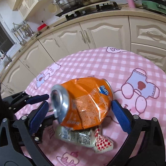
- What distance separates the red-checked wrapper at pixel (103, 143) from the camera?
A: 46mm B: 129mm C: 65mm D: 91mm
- D: 91mm
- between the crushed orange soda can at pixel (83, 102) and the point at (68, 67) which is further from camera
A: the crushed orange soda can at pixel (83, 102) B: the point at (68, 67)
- B: the point at (68, 67)
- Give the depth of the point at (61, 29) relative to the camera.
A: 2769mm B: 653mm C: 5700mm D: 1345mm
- B: 653mm
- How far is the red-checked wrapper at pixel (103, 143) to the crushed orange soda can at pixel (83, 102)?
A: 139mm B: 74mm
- B: 74mm
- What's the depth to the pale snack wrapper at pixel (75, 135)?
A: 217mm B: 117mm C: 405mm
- B: 117mm
